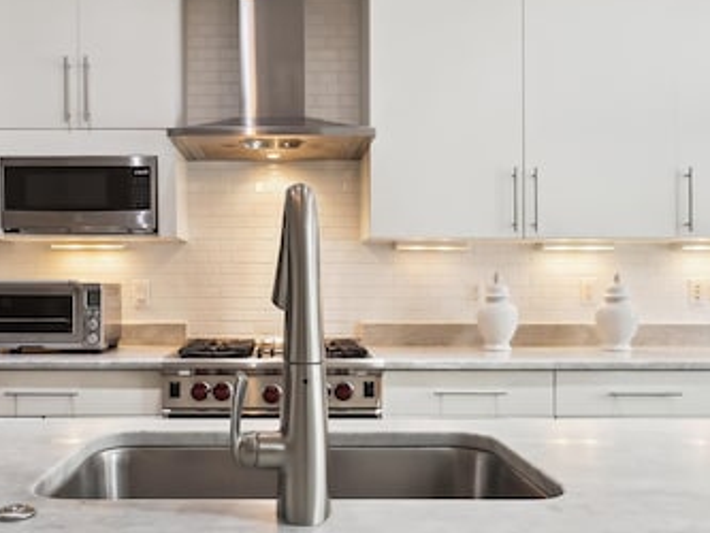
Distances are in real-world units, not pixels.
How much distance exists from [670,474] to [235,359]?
1939 mm

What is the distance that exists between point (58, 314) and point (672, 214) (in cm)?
242

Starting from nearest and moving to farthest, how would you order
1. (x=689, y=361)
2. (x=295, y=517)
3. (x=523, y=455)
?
(x=295, y=517) < (x=523, y=455) < (x=689, y=361)

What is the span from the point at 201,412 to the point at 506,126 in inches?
63.7

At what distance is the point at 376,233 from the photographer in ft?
10.8

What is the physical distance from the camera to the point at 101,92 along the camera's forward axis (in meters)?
3.18

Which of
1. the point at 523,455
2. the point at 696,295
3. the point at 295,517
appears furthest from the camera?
the point at 696,295

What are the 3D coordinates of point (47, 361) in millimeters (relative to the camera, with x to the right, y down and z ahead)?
(-1105, 341, 2855)

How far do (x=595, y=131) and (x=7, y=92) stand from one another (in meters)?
2.32

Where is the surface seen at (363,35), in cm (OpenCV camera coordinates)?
(3, -99, 357)

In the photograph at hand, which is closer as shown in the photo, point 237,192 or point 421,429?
point 421,429

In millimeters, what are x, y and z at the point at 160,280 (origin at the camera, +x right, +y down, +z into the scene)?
(-859, 62, 3562)

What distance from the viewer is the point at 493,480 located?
143 centimetres

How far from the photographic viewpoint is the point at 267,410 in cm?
290

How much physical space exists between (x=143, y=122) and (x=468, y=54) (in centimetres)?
130

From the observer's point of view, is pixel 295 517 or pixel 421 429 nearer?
pixel 295 517

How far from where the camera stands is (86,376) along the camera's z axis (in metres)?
2.88

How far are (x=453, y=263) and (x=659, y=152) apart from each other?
92 cm

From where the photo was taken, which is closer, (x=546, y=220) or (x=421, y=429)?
(x=421, y=429)

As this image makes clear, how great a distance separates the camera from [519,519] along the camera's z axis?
96cm

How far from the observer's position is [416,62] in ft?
10.8

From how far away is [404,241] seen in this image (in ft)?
11.6

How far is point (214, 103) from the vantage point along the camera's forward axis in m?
3.57
